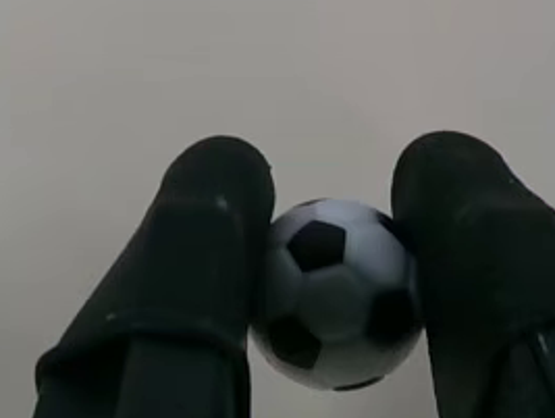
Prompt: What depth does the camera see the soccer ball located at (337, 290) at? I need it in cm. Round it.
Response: Roughly 8cm.

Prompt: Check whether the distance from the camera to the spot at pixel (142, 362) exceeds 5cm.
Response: yes

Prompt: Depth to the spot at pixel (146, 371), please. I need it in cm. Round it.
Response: It's about 6cm away.

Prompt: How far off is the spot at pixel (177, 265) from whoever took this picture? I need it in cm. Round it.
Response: It's 7cm away.

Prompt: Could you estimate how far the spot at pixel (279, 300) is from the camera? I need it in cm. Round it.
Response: Around 8cm.

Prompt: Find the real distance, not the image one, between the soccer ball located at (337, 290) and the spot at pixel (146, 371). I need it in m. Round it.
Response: Roughly 0.03m.

